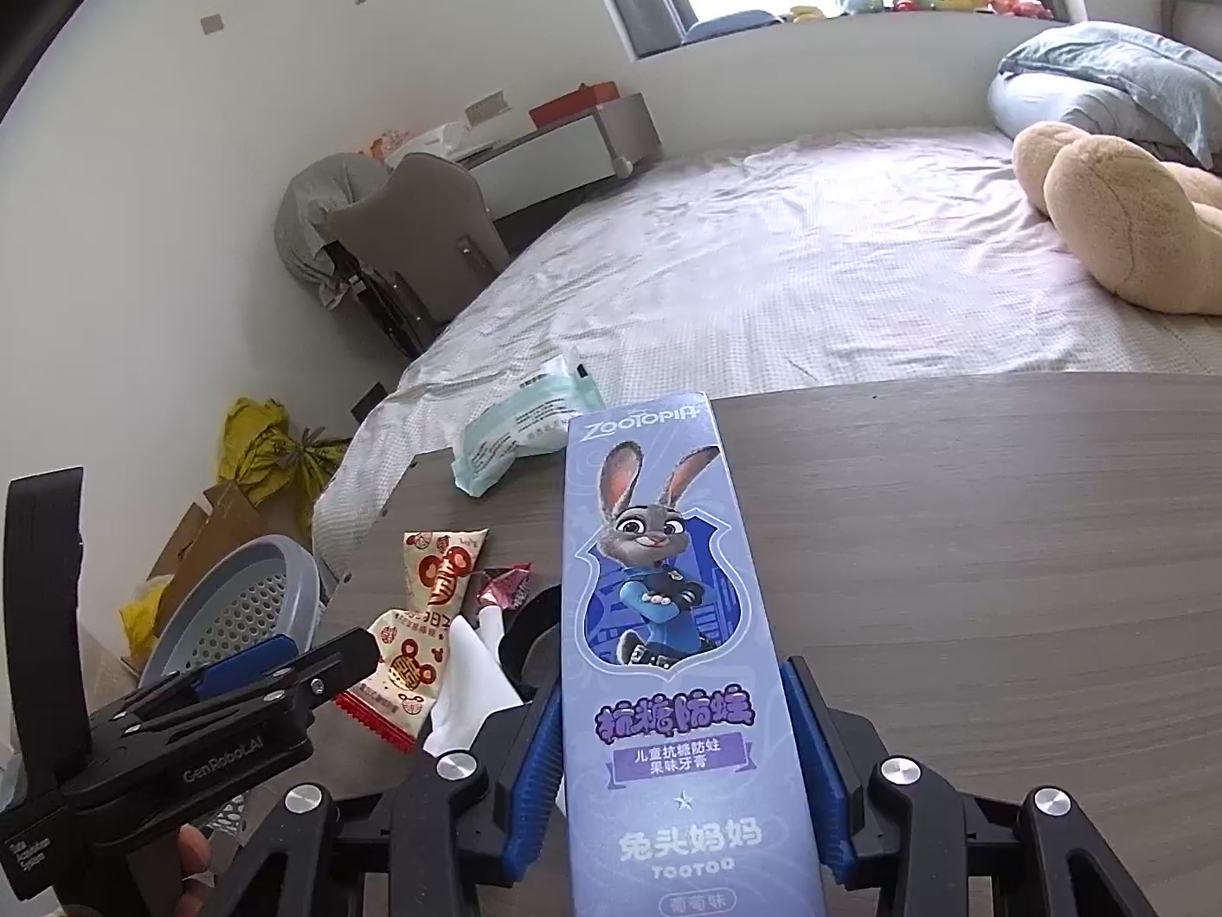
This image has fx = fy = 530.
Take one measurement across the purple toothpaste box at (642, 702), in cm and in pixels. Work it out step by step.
Real size ≈ 4.2 cm
Opposite edges: (563, 717), (779, 679)
Size in the image = sqrt((779 - 563)^2 + (717 - 679)^2) = 219 px
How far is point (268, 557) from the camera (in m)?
0.36
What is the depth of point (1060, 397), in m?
0.21
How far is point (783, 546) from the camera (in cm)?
21.3
